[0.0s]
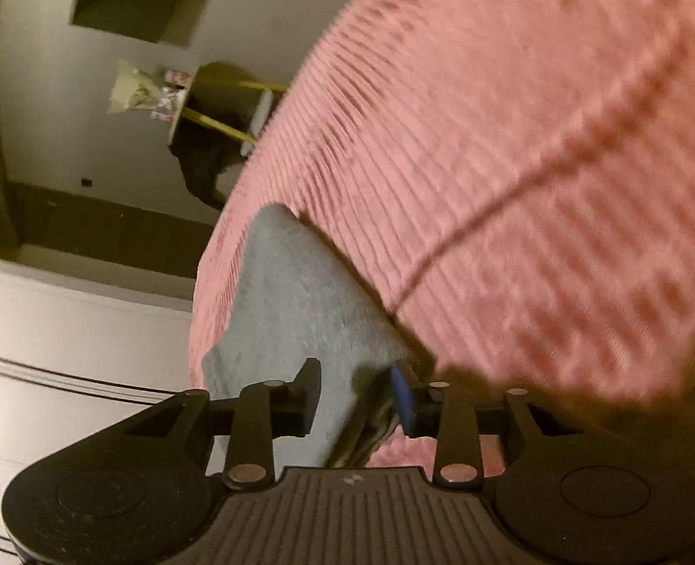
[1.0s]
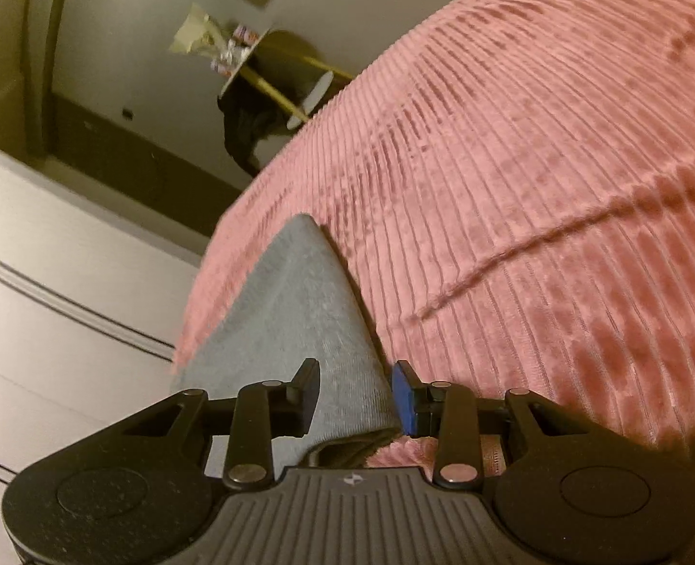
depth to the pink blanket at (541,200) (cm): 17
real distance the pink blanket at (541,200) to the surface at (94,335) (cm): 167
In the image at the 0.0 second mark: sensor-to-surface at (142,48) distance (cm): 143
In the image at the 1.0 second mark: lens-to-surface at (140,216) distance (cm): 305
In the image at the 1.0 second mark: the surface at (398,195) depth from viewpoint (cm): 28
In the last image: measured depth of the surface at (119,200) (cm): 297
